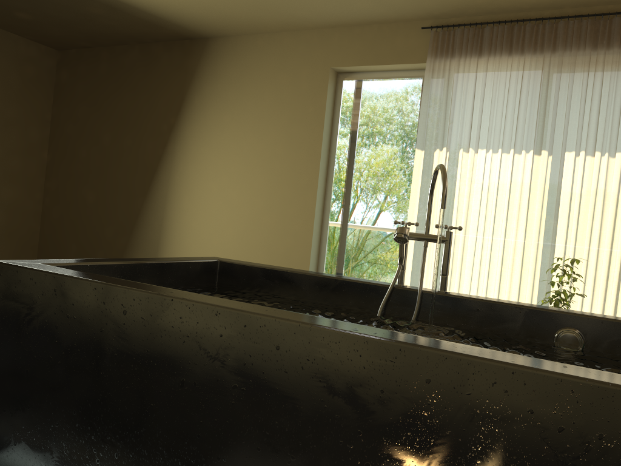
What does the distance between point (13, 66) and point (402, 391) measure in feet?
20.5

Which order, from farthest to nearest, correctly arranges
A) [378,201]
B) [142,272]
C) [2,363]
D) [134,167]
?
[134,167] > [378,201] > [142,272] > [2,363]

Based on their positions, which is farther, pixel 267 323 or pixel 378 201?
pixel 378 201

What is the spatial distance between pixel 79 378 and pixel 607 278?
3.41 metres

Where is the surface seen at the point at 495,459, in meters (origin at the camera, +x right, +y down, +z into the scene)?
(0.32, 0.40, 0.92)

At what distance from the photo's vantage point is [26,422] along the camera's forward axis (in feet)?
4.85

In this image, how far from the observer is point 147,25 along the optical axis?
5.09 meters

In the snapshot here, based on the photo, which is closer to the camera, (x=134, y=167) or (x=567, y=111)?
(x=567, y=111)

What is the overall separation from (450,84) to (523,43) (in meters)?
0.58

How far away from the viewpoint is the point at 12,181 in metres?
5.95

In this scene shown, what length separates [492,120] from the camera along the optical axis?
157 inches

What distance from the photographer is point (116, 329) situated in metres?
1.34

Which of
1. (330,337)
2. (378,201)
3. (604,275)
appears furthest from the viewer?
(378,201)

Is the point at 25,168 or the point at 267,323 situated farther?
the point at 25,168

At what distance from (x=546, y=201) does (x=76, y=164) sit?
4892 millimetres

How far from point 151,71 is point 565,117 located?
4003mm

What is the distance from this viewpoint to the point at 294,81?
4.83 m

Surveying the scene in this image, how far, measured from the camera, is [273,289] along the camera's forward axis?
2264mm

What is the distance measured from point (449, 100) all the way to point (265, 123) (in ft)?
5.50

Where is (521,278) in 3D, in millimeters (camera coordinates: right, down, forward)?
(1511, 386, 3844)

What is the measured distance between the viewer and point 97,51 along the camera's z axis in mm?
5994

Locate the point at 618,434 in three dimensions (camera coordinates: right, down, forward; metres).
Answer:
(0.48, 0.33, 0.84)

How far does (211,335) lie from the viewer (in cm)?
121
